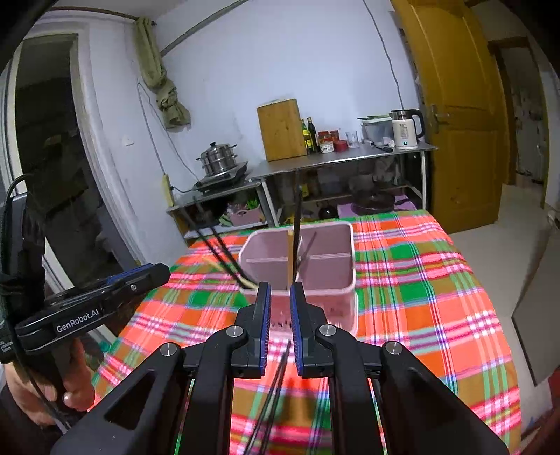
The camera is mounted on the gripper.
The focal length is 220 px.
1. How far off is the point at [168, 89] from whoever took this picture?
125.9 cm
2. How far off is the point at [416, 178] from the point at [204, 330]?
153.7 cm
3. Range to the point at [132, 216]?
113.6 cm
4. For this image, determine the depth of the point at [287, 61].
120.9 cm
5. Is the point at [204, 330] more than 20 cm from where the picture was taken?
yes
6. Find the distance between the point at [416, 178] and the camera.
125.3 cm
